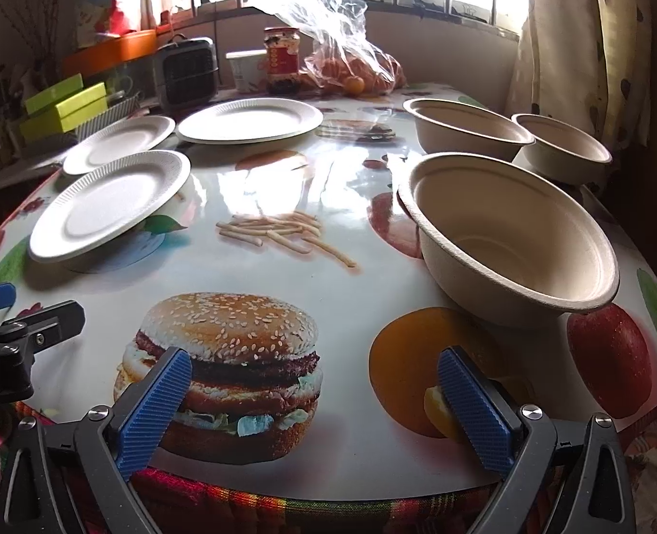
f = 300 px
(1) depth of point (x=232, y=113)
[millimeters]
Solution: 348
(2) depth of point (x=206, y=327)
[millimeters]
Solution: 129
(3) depth of point (x=366, y=355)
[millimeters]
Solution: 121
(4) depth of point (x=188, y=172)
[millimeters]
Solution: 222
(5) depth of point (x=235, y=127)
[millimeters]
Solution: 322
(6) depth of point (x=424, y=20)
[millimeters]
Solution: 531
